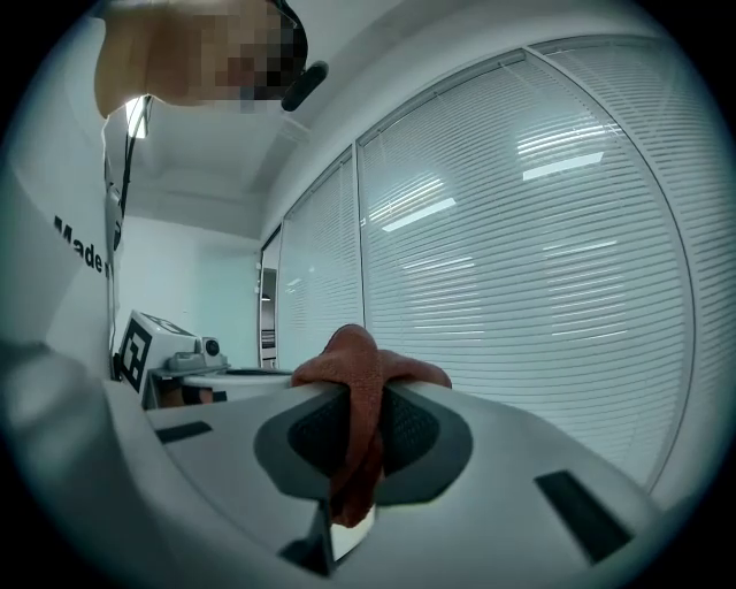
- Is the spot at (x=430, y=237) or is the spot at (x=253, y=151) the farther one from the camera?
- Looks like the spot at (x=253, y=151).
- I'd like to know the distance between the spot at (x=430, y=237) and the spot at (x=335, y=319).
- It comes to 2.0 feet.
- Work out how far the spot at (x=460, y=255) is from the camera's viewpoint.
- The depth is 1.6 feet.
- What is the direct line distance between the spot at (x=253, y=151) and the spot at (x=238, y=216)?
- approx 3.0 feet
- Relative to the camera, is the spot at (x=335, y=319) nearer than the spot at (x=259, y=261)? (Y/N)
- Y.
